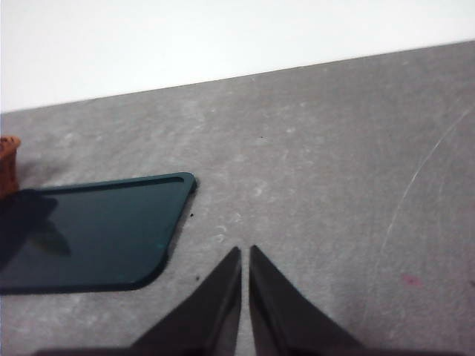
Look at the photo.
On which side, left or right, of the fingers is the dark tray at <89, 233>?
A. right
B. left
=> B.
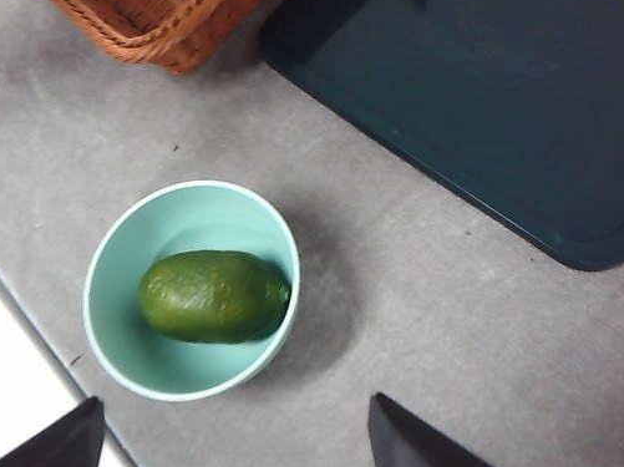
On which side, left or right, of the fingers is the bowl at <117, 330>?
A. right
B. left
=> B.
